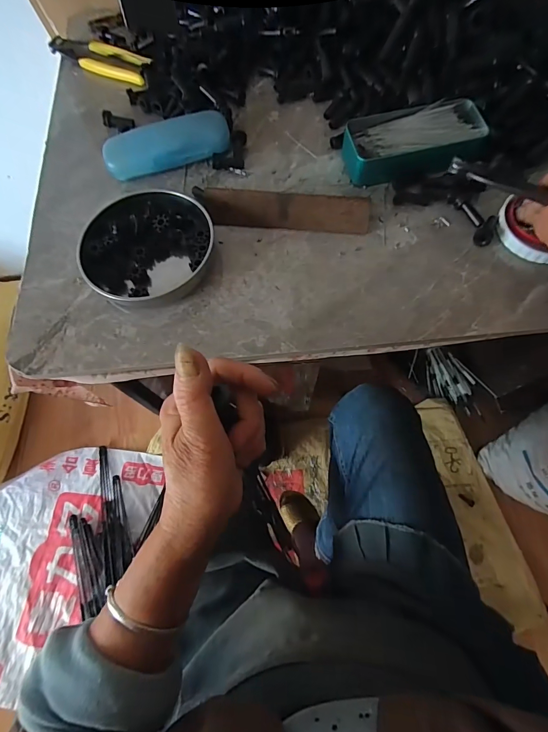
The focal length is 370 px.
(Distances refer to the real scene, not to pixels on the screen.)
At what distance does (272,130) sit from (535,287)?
36.9cm

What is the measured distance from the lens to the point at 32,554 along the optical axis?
1.051 meters

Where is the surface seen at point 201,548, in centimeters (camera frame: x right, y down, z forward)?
(-4.8, 12.0, 24.1)

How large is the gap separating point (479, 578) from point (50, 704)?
3.662ft

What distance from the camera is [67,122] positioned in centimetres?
49.4

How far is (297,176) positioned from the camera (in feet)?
1.459

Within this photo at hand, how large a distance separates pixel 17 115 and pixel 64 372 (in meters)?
1.627

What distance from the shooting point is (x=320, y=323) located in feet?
1.220

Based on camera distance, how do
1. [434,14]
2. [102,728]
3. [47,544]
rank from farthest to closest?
[47,544] > [434,14] > [102,728]

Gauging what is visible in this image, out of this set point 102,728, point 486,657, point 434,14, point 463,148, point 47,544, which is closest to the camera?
point 102,728

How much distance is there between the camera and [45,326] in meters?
0.381

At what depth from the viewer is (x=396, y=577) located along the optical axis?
1.428 feet

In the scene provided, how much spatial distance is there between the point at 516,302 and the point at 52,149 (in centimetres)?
59.4

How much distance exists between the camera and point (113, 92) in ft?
1.675

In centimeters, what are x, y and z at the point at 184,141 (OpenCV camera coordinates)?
(-10.8, -27.1, 44.3)

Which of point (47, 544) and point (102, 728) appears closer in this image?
point (102, 728)

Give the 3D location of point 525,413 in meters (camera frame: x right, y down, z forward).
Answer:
(0.683, 0.128, 0.995)

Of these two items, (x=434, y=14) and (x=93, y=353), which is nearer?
(x=93, y=353)

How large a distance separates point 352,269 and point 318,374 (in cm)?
77.1

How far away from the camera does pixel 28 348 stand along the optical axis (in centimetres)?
37.9

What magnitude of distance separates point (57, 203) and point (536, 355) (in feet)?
3.038

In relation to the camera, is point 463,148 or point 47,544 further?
point 47,544

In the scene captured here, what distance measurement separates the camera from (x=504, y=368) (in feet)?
2.913
